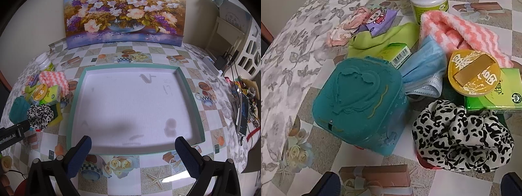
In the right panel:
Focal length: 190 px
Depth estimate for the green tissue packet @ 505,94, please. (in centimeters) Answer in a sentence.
The green tissue packet @ 505,94 is at a depth of 17.3 centimeters.
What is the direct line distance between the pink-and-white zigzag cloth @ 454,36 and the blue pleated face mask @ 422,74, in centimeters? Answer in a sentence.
Taking depth into account, the pink-and-white zigzag cloth @ 454,36 and the blue pleated face mask @ 422,74 are 6.7 centimeters apart.
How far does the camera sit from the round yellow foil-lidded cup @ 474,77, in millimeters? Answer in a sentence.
The distance from the camera to the round yellow foil-lidded cup @ 474,77 is 164 millimeters.
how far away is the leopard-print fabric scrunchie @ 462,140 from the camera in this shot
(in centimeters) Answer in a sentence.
In this image, the depth of the leopard-print fabric scrunchie @ 462,140 is roughly 15.0 centimeters.
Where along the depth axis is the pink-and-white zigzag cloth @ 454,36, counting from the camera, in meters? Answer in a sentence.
From where the picture was taken, the pink-and-white zigzag cloth @ 454,36 is about 0.226 meters away.
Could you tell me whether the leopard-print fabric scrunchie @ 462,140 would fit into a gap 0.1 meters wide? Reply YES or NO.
YES.
